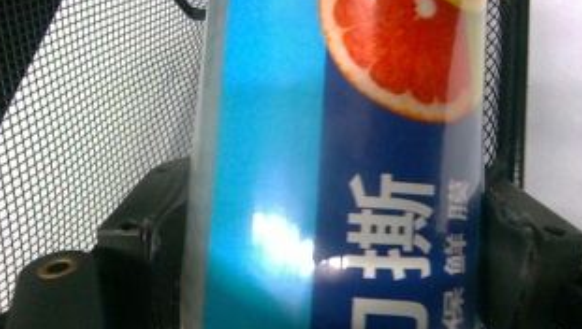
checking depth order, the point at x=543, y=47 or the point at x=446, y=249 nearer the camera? the point at x=446, y=249
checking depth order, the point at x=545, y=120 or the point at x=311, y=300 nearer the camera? the point at x=311, y=300
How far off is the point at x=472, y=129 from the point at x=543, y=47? 0.134 m
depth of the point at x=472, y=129 0.069 m
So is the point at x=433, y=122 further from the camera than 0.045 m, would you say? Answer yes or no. yes
